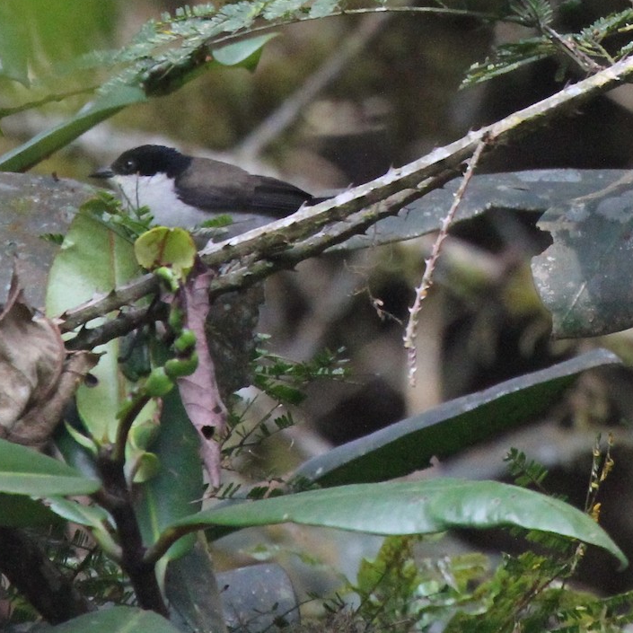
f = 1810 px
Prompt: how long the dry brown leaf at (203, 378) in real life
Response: 9.7 centimetres

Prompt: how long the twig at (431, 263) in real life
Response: 11.1 centimetres

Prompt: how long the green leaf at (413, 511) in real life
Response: 17.2 centimetres

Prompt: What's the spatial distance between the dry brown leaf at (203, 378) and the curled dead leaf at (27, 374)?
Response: 8.7 centimetres

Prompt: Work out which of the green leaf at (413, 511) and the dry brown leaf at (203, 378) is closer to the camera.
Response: the green leaf

